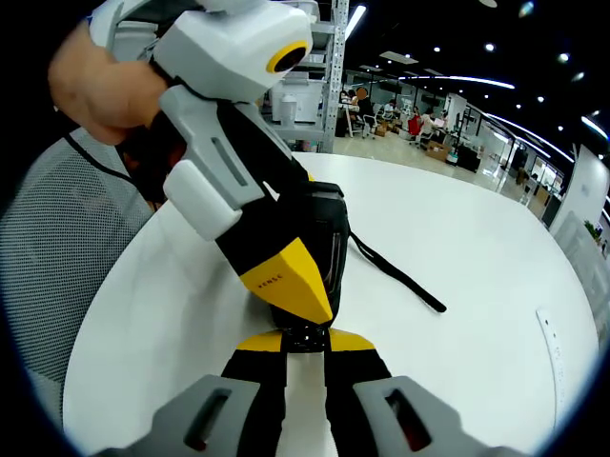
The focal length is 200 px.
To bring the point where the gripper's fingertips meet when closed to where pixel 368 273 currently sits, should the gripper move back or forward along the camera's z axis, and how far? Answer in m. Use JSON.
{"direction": "forward", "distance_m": 0.068}

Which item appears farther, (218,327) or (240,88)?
(218,327)

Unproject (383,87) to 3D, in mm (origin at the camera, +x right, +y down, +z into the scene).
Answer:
(1952, -4134, 4244)

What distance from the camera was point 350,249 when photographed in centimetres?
21.8

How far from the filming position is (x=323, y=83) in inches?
32.46

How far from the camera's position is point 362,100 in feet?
11.061

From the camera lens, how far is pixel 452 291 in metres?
0.178

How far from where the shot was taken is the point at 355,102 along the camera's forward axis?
10.750ft

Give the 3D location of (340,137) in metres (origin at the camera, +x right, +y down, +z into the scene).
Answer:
(0.541, -1.943, 3.643)

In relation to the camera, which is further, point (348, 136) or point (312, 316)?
point (348, 136)

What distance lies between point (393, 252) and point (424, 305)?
0.073 metres

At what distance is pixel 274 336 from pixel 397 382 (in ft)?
0.207

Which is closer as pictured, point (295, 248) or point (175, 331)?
point (295, 248)

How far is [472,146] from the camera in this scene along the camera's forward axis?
3.370 metres

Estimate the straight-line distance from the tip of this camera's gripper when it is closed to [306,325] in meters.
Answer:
0.012

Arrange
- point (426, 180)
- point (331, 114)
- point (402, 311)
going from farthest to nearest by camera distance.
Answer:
point (331, 114)
point (426, 180)
point (402, 311)

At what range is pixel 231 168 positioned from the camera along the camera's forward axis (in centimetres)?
8.4

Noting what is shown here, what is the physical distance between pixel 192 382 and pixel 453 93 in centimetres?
655.5

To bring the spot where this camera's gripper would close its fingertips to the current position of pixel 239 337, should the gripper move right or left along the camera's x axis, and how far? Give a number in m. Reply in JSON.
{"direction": "left", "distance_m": 0.060}

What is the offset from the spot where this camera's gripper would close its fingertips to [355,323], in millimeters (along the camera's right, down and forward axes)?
(31, 10, 26)

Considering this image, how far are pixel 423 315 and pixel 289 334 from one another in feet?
0.415

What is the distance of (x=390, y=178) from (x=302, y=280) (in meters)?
0.375

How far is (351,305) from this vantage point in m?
0.165

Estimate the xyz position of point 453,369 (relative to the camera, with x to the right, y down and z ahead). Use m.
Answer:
(0.120, 0.115, 0.112)

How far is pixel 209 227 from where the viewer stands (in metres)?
0.075

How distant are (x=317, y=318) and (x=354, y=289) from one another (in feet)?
0.261

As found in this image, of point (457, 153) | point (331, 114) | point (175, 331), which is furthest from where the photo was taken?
point (457, 153)
